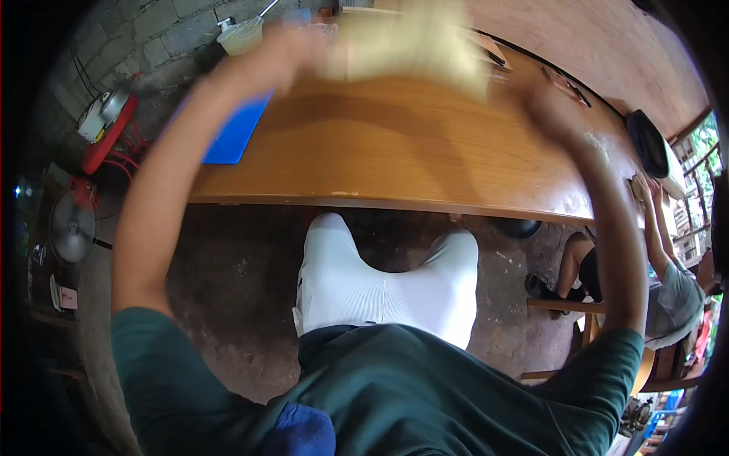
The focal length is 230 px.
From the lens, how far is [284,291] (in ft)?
3.439

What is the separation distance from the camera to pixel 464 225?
4.019 feet

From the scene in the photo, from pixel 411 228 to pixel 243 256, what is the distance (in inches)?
35.89

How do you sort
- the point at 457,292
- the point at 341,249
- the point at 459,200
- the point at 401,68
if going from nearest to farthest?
the point at 401,68 → the point at 459,200 → the point at 457,292 → the point at 341,249

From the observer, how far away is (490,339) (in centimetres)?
105.9

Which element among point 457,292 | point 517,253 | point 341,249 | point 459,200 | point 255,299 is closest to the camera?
point 459,200

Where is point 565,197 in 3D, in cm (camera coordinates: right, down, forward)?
(47.6, -7.9, 43.9)

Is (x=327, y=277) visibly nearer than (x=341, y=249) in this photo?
Yes

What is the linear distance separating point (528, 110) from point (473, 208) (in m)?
0.219

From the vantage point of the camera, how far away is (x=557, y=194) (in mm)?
437

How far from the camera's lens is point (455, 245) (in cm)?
63.3

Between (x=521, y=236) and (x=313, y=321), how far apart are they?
4.182 ft

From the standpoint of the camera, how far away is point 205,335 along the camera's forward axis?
3.301ft

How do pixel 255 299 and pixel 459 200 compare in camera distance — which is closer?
pixel 459 200

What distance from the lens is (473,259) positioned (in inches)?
24.99

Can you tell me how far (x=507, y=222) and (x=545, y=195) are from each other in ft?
2.940

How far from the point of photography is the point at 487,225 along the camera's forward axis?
1.240 m

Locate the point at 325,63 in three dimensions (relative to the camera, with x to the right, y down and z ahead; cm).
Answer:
(-6.2, -20.7, 23.4)

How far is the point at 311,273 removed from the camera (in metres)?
0.578

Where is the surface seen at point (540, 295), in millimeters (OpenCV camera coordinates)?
(1004, 402, 1112)

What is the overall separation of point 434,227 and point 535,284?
2.398 ft

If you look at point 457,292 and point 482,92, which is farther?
point 457,292

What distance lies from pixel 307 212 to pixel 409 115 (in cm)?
80.2
